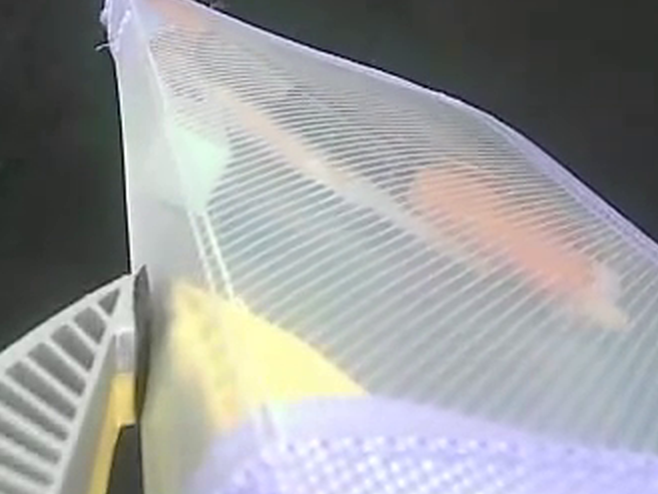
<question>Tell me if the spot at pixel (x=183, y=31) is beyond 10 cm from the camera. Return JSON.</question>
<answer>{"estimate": true}</answer>
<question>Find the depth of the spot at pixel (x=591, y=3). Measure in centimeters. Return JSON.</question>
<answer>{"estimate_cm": 30.6}</answer>
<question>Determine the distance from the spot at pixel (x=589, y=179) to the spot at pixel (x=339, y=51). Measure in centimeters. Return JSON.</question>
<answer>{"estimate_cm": 9.4}</answer>
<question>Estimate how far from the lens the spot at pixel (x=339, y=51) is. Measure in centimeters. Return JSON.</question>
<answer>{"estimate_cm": 28.2}</answer>
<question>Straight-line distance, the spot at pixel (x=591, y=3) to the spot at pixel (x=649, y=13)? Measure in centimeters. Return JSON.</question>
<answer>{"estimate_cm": 2.1}</answer>
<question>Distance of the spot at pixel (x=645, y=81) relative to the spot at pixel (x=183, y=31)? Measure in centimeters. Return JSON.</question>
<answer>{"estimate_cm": 16.2}</answer>
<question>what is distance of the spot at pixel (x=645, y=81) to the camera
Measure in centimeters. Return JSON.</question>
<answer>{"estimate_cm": 31.2}</answer>
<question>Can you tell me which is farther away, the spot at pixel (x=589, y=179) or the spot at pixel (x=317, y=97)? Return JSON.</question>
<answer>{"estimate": "spot at pixel (x=589, y=179)"}</answer>
